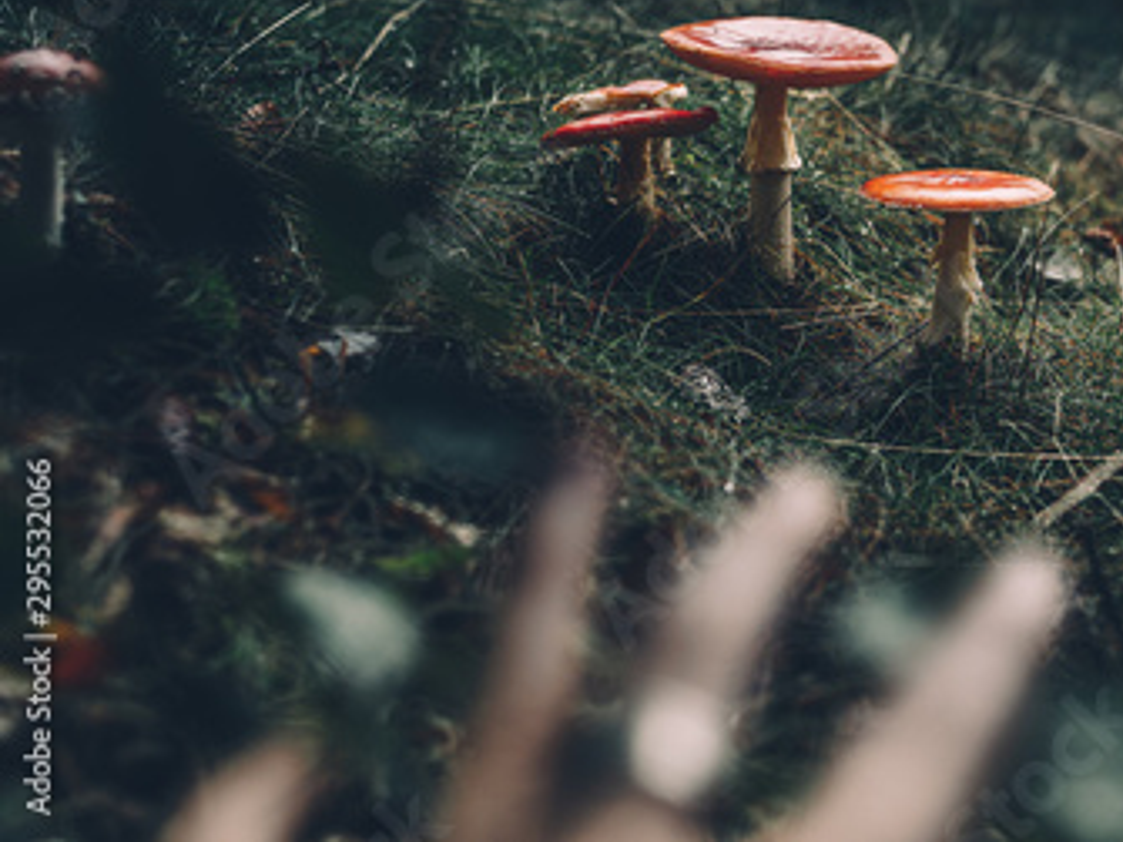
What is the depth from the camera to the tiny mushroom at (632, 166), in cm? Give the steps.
Edge pixels: (548, 132), (702, 132)
Physical size parallel to the image plane ≈ 8.1 cm
Size in the image = 702 - 548 = 154 px
Focal length ≈ 2220 px
Distance from the camera = focal length × physical size / size in the image = 2220 × 8.1 / 154 = 116.8 cm
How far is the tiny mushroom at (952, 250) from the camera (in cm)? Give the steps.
Edge pixels: (860, 193), (1054, 193)
Physical size parallel to the image plane ≈ 9.9 cm
Size in the image = 1054 - 860 = 194 px
Distance from the camera = focal length × physical size / size in the image = 2220 × 9.9 / 194 = 113.3 cm
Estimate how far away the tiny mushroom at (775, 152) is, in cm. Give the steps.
Edge pixels: (781, 16), (781, 283)
Physical size parallel to the image plane ≈ 13.7 cm
Size in the image = 283 - 16 = 267 px
Distance from the camera = focal length × physical size / size in the image = 2220 × 13.7 / 267 = 113.9 cm
